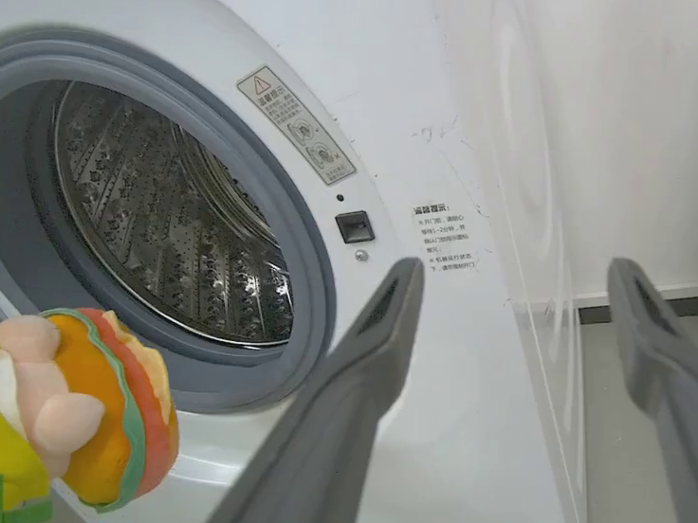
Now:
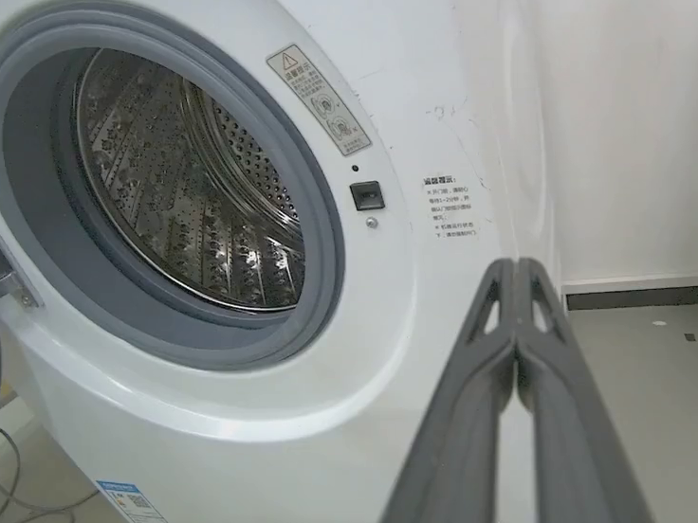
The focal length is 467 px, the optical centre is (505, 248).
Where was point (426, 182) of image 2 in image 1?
[417, 211]
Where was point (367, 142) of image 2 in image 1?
[351, 169]
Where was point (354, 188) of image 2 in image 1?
[340, 218]
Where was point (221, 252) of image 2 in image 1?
[218, 281]
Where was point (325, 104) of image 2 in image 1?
[303, 130]
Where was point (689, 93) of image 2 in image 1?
out of view
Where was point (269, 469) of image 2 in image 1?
hidden
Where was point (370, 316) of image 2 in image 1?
hidden
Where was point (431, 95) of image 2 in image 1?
[417, 115]
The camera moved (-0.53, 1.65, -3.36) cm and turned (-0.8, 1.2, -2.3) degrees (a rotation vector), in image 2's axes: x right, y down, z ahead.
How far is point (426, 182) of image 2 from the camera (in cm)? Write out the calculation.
In image 1: (417, 211)
Lens distortion: small
With the camera's turn undone = (417, 211) rotated by (0.8, -1.2, 2.3) degrees = (408, 201)
Parallax in y = 201 - 182 = 19 px
Pixels from centre = 201 - 248 = -47 px
Depth = (focal length * move down - pixels from centre * move ahead) / parallax = (467 * 1.65 - (-47) * (-3.36)) / 19 = (770.55 - 157.92) / 19 = 612.63 / 19 = 32.2 cm
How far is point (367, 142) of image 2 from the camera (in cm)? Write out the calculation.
In image 1: (351, 169)
Lens distortion: small
With the camera's turn undone = (351, 169) rotated by (0.8, -1.2, 2.3) degrees = (343, 155)
Parallax in x = 343 - 367 = -24 px
Pixels from centre = 343 - 505 = -162 px
Depth = (focal length * move right - pixels from centre * move ahead) / parallax = (467 * (-0.53) - (-162) * (-3.36)) / (-24) = (-247.51 - 544.32) / (-24) = -791.83 / (-24) = 33.0 cm
